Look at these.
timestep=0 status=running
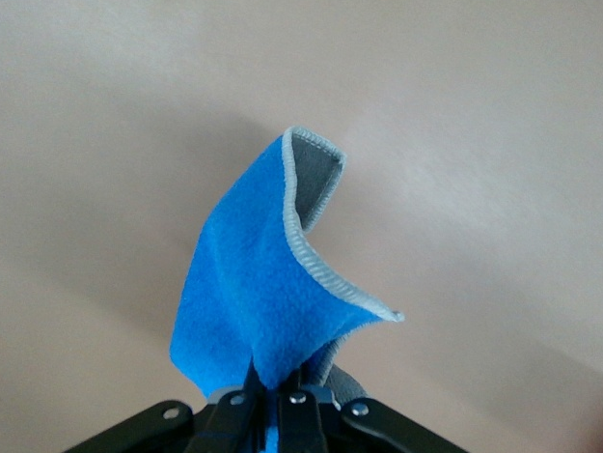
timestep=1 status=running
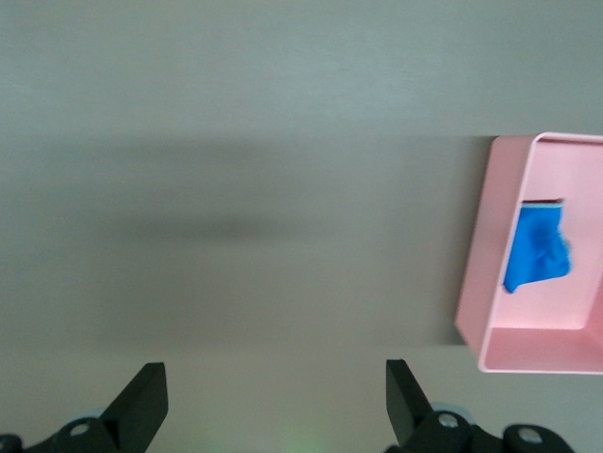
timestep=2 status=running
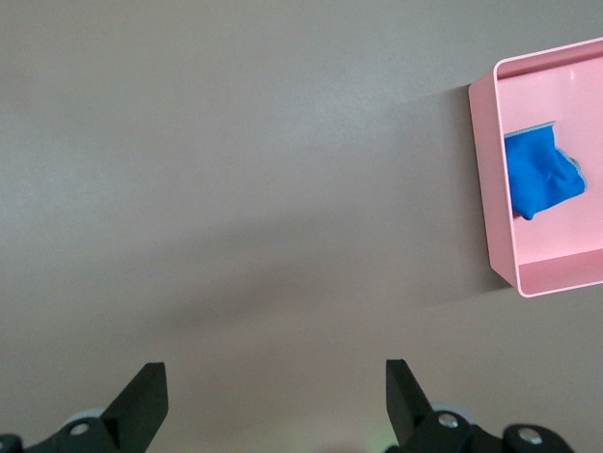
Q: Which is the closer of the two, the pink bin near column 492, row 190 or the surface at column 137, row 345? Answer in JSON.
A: {"estimate": "pink bin near column 492, row 190"}
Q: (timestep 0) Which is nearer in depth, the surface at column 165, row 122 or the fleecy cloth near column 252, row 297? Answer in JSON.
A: {"estimate": "fleecy cloth near column 252, row 297"}
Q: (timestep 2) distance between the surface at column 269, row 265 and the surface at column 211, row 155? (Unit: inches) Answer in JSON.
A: {"estimate_in": 7.9}
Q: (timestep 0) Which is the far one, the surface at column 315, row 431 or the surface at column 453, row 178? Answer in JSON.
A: {"estimate": "surface at column 453, row 178"}
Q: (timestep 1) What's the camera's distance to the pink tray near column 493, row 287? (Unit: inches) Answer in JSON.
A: {"estimate_in": 19.0}
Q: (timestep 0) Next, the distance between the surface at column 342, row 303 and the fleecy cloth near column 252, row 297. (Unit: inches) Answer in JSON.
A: {"estimate_in": 1.5}
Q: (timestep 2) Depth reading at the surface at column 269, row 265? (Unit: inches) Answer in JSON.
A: {"estimate_in": 24.4}
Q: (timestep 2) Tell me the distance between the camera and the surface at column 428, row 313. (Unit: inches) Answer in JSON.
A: {"estimate_in": 24.8}
